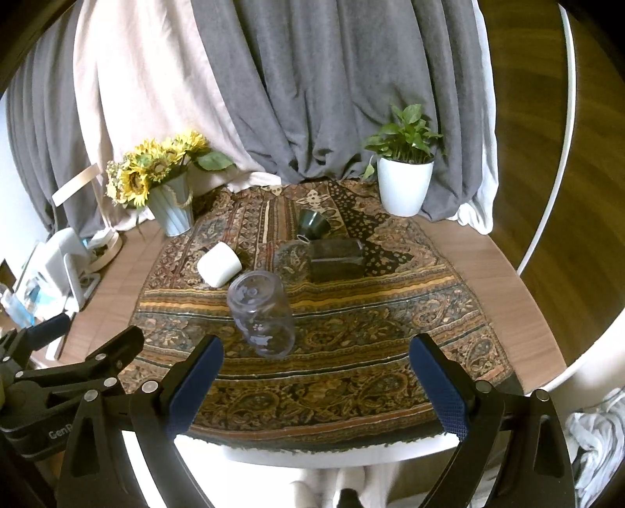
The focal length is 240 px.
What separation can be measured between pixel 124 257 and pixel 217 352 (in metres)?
0.689

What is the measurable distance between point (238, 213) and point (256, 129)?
0.240m

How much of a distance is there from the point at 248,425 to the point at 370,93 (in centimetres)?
72.9

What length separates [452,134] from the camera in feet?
1.311

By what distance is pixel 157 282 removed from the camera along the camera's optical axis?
1.500 feet

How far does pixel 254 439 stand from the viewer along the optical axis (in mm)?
239

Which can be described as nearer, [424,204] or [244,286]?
[244,286]

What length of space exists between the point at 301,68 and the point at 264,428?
28.72 inches

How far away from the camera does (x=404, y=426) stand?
23.7 cm

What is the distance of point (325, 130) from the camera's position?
516mm

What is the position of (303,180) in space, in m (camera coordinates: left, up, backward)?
(0.035, 0.265, -0.691)

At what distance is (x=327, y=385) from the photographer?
292 mm

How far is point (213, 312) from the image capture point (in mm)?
392

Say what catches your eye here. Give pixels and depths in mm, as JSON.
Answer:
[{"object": "dark box", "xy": [337, 260], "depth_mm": 402}]

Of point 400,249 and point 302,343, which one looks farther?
point 400,249

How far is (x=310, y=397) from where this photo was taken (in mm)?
280

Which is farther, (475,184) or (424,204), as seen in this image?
(424,204)

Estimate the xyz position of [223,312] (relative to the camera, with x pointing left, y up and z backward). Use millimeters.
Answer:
(158, -75, -392)
